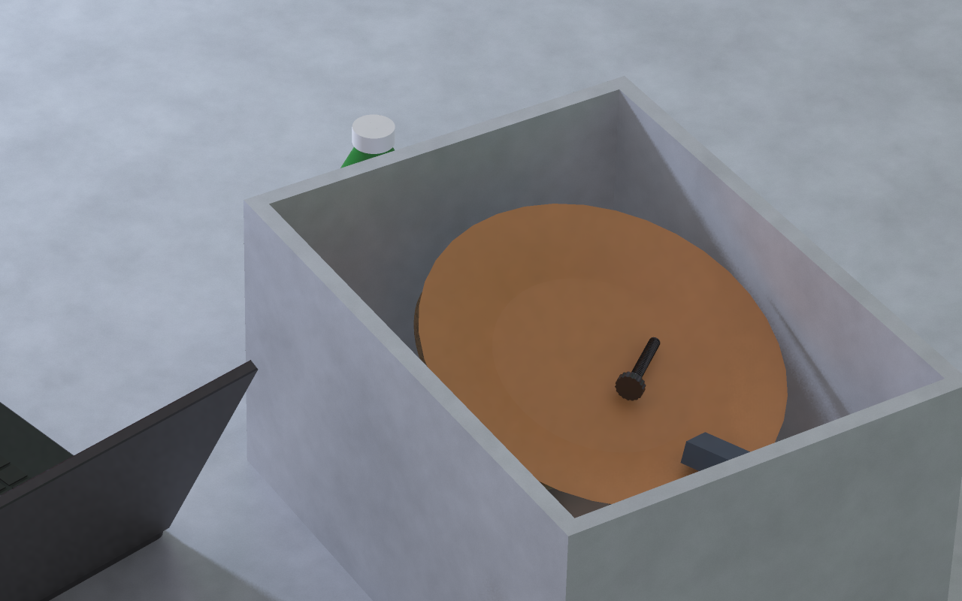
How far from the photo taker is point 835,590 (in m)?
2.685

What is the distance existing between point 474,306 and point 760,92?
0.621 metres

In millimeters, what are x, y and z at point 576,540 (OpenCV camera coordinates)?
(57, 143, 2525)

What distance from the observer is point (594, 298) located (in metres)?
2.788

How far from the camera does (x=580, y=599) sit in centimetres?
255.6

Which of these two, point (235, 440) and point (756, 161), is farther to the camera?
point (756, 161)

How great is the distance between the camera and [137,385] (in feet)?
9.795

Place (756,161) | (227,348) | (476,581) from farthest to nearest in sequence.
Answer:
(756,161) → (227,348) → (476,581)

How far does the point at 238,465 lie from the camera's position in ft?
9.567

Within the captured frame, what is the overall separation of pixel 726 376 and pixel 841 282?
0.102m

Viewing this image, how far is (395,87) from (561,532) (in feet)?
2.750

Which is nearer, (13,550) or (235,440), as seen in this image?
(13,550)

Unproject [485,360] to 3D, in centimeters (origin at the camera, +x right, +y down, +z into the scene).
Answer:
(0.3, 3.9, 272.5)

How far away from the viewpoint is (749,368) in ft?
9.100

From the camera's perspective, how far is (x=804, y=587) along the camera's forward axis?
8.749 ft

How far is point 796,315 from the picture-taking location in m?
2.789

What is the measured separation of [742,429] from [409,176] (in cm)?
29.3

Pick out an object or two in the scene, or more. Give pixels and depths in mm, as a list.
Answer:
- plate (585,321): 2773 mm
